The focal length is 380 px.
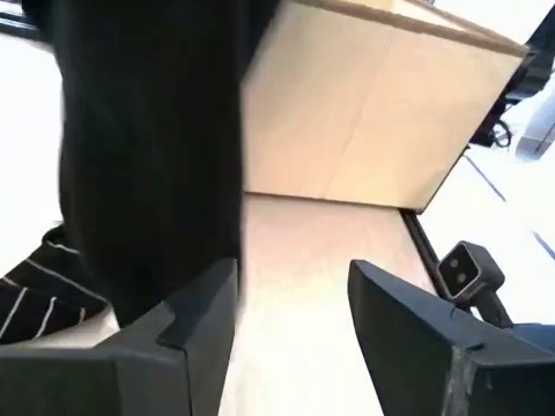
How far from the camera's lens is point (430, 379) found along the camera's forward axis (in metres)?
0.065

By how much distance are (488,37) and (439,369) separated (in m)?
0.385

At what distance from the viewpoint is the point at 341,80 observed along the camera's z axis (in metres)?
0.359

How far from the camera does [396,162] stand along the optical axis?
0.433 m

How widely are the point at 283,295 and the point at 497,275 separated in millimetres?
181

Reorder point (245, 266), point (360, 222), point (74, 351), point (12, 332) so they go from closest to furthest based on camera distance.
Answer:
point (74, 351)
point (12, 332)
point (245, 266)
point (360, 222)

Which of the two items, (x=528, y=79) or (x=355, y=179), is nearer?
(x=355, y=179)

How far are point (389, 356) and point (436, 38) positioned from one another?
34.5 centimetres

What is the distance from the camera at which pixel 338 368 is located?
284 millimetres

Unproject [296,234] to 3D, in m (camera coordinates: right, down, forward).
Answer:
(0.019, 0.028, 0.399)

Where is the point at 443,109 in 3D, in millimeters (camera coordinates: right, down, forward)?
(168, -101, 396)

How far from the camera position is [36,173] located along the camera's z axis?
354 millimetres

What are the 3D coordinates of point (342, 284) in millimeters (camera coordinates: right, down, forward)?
(60, 72, 356)

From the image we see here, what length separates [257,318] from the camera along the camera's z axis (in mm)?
298

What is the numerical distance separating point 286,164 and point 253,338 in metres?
0.196

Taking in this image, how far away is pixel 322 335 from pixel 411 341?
0.804 ft

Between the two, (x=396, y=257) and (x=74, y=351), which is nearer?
(x=74, y=351)

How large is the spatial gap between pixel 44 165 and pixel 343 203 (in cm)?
34.2

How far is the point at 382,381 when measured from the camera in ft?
0.276

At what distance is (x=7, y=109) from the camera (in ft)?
1.403

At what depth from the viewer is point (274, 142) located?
1.285 feet

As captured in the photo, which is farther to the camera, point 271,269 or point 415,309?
point 271,269

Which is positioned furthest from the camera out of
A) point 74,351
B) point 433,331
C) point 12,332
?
point 12,332
